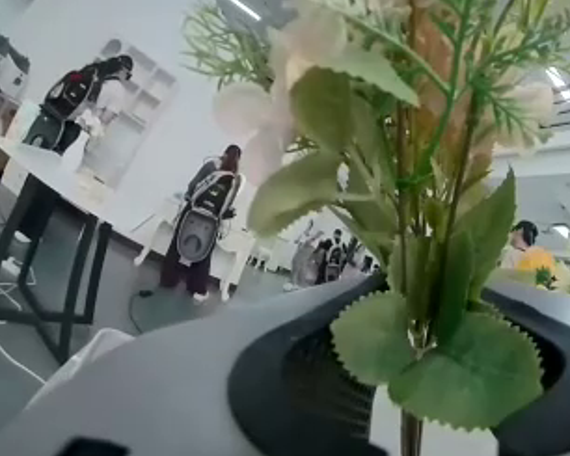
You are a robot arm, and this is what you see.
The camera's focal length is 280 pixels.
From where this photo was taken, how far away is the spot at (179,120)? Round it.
3.0 m
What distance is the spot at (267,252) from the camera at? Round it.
5.3 m
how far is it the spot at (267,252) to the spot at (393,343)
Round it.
5.3 m
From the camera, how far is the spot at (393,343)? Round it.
0.1 m
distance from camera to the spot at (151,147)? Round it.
3.0 m
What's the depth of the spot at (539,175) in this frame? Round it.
1.9 m
